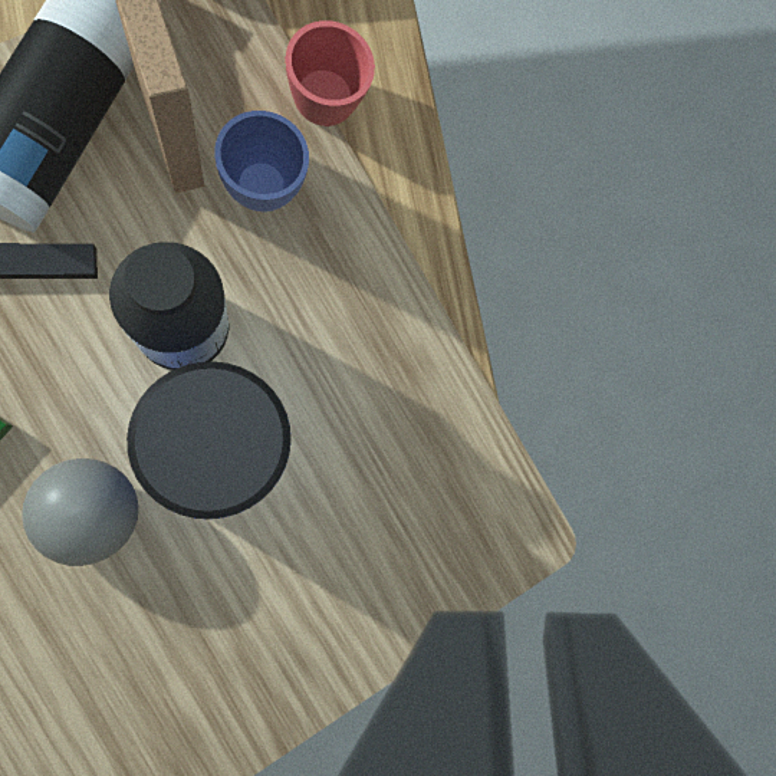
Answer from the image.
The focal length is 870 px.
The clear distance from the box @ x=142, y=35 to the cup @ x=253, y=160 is 0.3 inches.
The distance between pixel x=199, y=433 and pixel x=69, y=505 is 3.6 inches.
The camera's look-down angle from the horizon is 80°.
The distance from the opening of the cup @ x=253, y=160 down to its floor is 2.0 inches.
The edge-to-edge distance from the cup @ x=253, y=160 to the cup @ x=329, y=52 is 0.8 inches.
